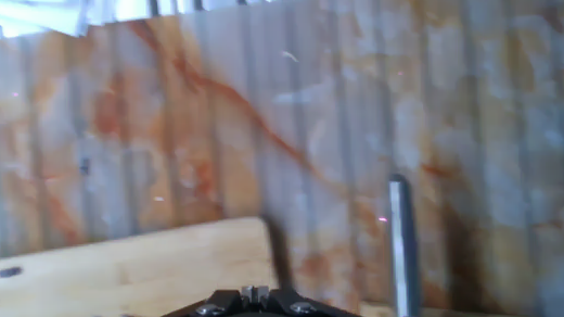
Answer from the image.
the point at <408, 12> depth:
17.8 inches
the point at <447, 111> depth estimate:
17.8 inches
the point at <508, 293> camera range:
18.0 inches
